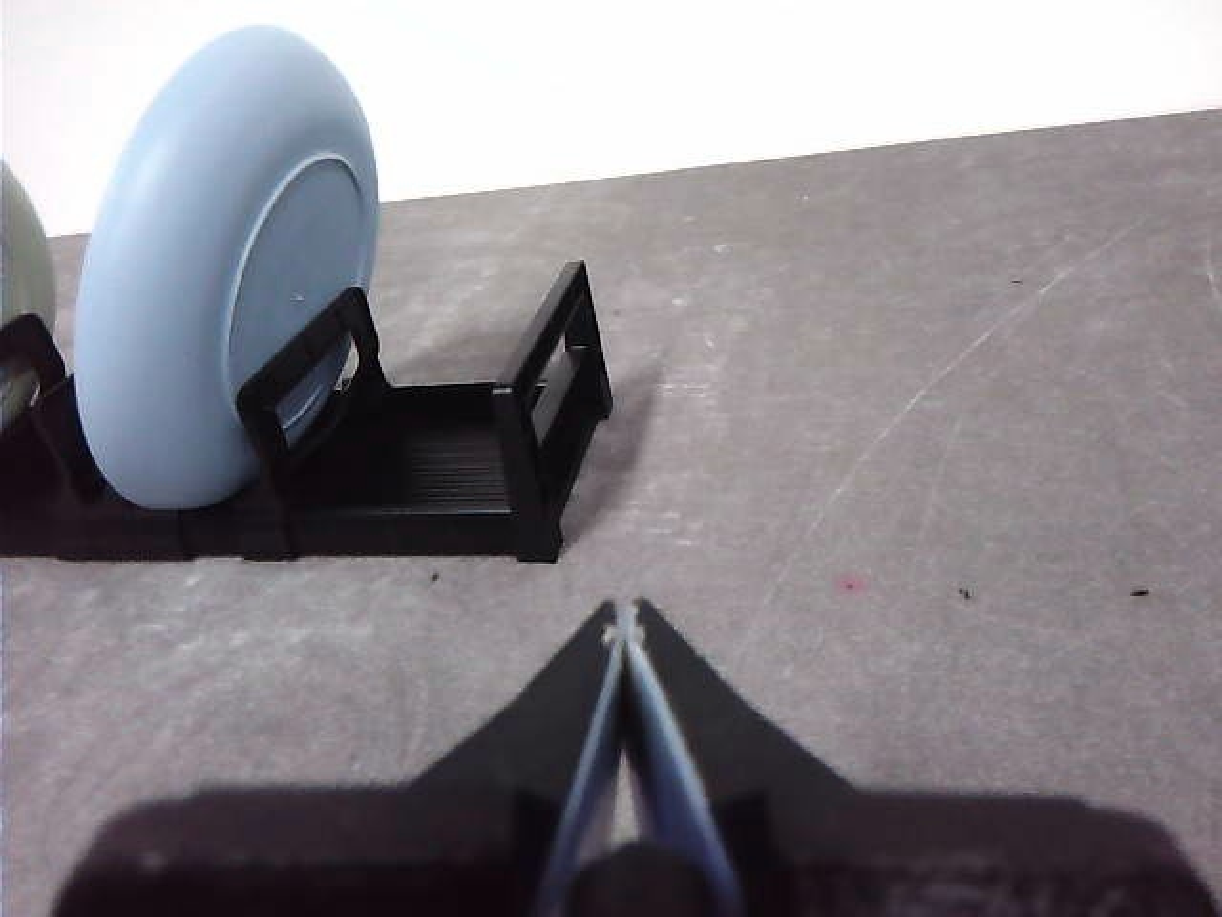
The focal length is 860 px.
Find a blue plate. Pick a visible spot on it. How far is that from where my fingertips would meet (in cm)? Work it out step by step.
Where the fingertips would meet: pixel (625, 622), depth ≈ 13.4 cm
Blue plate: pixel (239, 209), depth ≈ 29.1 cm
Forward = object depth - fingertip depth = 29.1 - 13.4 = 15.7 cm
Right of the fingertips ≈ -13.0 cm
Down from the fingertips ≈ -10.9 cm
Total distance = sqrt(forward^2 + right^2 + down^2) = sqrt(15.7^2 + (-13.0)^2 + (-10.9)^2) = 23.1 cm
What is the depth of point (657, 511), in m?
0.356
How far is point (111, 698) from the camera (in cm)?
31.3
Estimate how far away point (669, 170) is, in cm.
75.0
